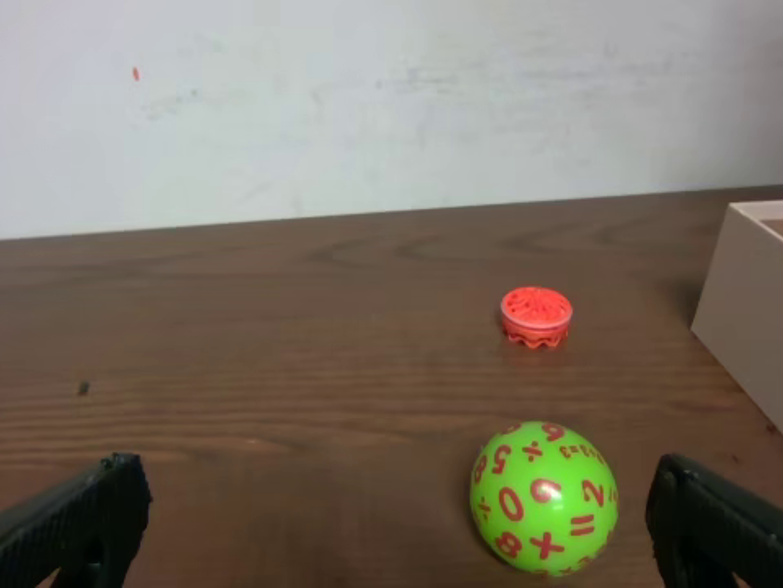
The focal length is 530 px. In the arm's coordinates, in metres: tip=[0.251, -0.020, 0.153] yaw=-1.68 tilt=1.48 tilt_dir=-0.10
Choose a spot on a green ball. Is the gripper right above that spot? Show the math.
Green ball: at (542, 476)
Where the gripper would land: below the picture
Offset right in the picture ≈ 0.059 m
Offset up in the picture ≈ 0.084 m
Picture right, in the arm's axes = (cos(yaw), sin(yaw)) = (cos(-1.68), sin(-1.68)) = (-0.109, -0.994)
Picture up, in the arm's axes = (-sin(yaw), cos(yaw)) = (0.994, -0.109)
Move = offset right × picture right + offset up × picture up = 0.059 × (-0.109, -0.994) + 0.084 × (0.994, -0.109) = (0.077, -0.068) m
Target = tip + move = (0.251, -0.020) + (0.077, -0.068) = (0.328, -0.088) m
Length of the move = √(0.077² + (-0.068)²) = 0.103 m
Lined up (within 0.02 m)? 0.103 ≥ 0.02, so no
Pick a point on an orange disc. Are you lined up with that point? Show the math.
Orange disc: at (535, 307)
Where the gripper would land: below the picture
Offset right in the picture ≈ 0.102 m
Offset up in the picture ≈ 0.267 m
Picture right, in the arm's axes = (cos(yaw), sin(yaw)) = (cos(-1.68), sin(-1.68)) = (-0.109, -0.994)
Picture up, in the arm's axes = (-sin(yaw), cos(yaw)) = (0.994, -0.109)
Move = offset right × picture right + offset up × picture up = 0.102 × (-0.109, -0.994) + 0.267 × (0.994, -0.109) = (0.254, -0.130) m
Target = tip + move = (0.251, -0.020) + (0.254, -0.130) = (0.505, -0.150) m
Length of the move = √(0.254² + (-0.130)²) = 0.285 m
Lined up (within 0.02 m)? 0.285 ≥ 0.02, so no
